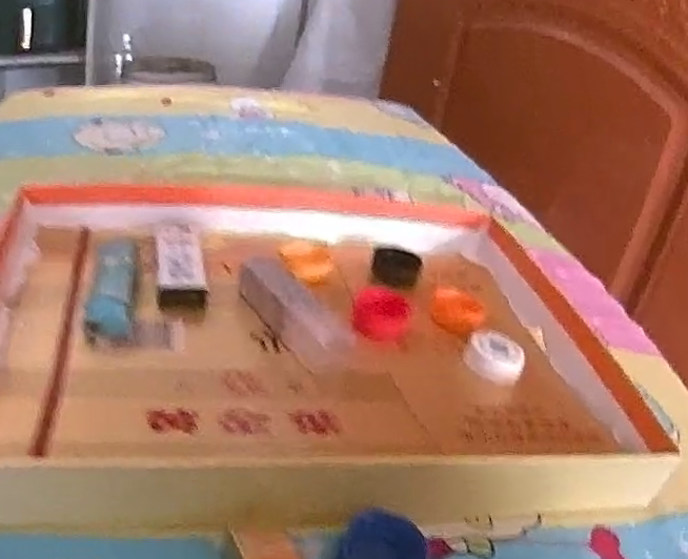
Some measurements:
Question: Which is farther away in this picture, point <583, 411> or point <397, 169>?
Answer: Point <397, 169>.

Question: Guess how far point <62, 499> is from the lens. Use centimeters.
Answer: 18.4 cm.

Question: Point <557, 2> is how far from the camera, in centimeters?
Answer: 83.1 cm.

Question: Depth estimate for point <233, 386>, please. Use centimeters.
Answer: 27.1 cm.

